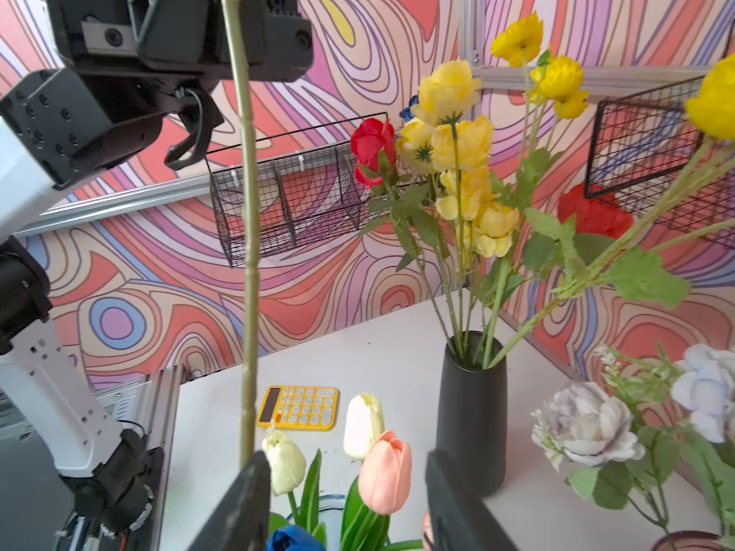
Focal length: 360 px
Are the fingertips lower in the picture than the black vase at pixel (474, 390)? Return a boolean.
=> True.
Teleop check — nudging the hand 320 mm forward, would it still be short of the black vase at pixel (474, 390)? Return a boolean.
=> false
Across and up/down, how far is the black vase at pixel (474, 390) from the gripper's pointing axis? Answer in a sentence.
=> The in-plane displacement from the gripper axis to the black vase at pixel (474, 390) amounts to 151 mm to the right and 224 mm down.
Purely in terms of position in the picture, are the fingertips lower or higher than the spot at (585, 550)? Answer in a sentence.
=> In the picture, the fingertips appear higher than the spot at (585, 550).
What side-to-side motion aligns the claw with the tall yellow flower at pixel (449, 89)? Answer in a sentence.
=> The arm's lateral step to align the jaws with the tall yellow flower at pixel (449, 89) is 77 mm to the right.
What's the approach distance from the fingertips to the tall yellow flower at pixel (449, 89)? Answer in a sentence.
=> The along-axis distance from the fingertips to the tall yellow flower at pixel (449, 89) works out to 238 mm.
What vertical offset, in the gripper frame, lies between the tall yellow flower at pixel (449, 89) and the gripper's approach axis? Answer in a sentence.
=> According to the wrist camera, the tall yellow flower at pixel (449, 89) sits relative to the claw's center line at 80 mm up.
